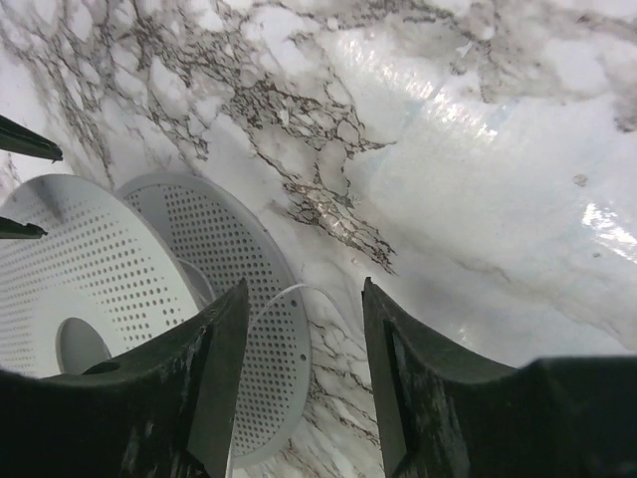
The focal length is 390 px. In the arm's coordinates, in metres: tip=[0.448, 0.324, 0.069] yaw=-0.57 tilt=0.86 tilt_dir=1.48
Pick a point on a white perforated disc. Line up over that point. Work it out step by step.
White perforated disc: pixel (209, 229)
Spot straight below the gripper: (354, 269)
Offset right in the picture ≈ -0.092 m
Offset up in the picture ≈ 0.016 m
Picture right, in the arm's axes = (cos(yaw), sin(yaw)) = (cos(-0.57), sin(-0.57)) = (0.842, -0.540)
Picture up, in the arm's axes = (-sin(yaw), cos(yaw)) = (0.540, 0.842)
Move = offset right × picture right + offset up × picture up = -0.092 × (0.842, -0.540) + 0.016 × (0.540, 0.842) = (-0.069, 0.063) m
Goal = tip + move = (0.448, 0.324) + (-0.069, 0.063) = (0.379, 0.387) m
Distance to move = √((-0.069)² + 0.063²) = 0.093 m
Lined up already (within 0.02 m)? 0.093 ≥ 0.02, so no
